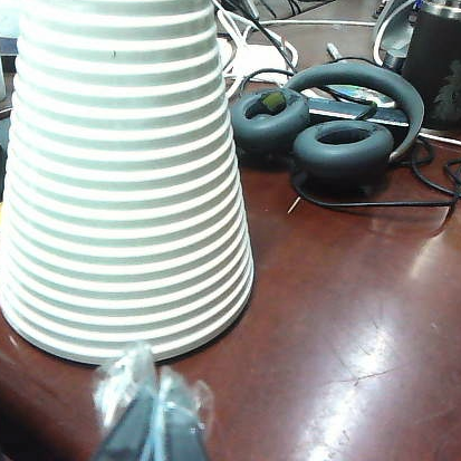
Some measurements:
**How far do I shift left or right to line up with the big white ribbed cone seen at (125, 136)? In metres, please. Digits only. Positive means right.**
-0.032

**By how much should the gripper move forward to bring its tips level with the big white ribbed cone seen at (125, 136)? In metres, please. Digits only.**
0.137

